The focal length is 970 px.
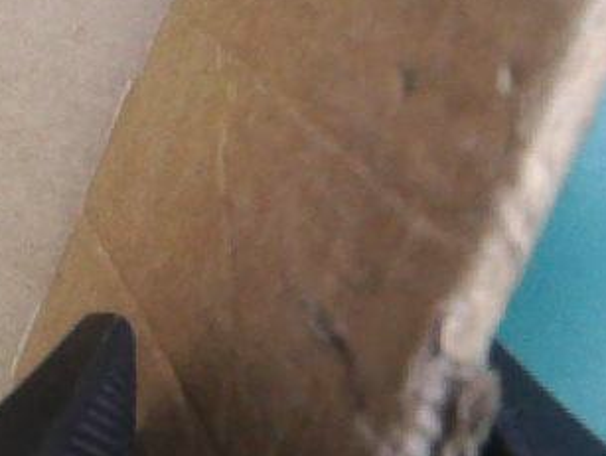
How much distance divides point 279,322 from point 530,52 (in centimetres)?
4.0

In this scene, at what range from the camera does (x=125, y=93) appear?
180 millimetres

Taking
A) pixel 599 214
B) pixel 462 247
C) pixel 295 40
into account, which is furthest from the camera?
pixel 599 214

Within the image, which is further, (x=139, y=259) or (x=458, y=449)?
(x=139, y=259)

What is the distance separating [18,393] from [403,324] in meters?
0.040

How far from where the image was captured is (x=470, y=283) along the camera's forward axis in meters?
0.079

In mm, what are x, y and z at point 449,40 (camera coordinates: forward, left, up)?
(87, -13, 17)

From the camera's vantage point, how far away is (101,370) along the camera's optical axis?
0.337 ft

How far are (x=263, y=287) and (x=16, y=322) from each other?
0.102 m

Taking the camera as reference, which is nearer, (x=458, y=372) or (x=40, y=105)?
(x=458, y=372)

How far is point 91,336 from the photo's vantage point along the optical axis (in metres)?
0.110

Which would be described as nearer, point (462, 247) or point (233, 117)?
point (462, 247)

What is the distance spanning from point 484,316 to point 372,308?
0.45 inches

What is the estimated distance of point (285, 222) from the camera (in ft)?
0.348

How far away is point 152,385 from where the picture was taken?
0.418ft

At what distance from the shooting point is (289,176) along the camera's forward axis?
4.26 inches

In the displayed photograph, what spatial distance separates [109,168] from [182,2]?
3.3 centimetres

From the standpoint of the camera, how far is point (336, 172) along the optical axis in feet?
0.325

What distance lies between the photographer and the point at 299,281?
0.100m

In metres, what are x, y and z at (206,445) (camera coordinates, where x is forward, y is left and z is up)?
(0.110, 0.011, -0.024)

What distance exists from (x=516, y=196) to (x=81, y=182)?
124 millimetres

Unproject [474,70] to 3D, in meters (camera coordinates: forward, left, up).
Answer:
(0.083, -0.015, 0.013)

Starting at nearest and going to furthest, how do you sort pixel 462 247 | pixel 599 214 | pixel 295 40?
1. pixel 462 247
2. pixel 295 40
3. pixel 599 214
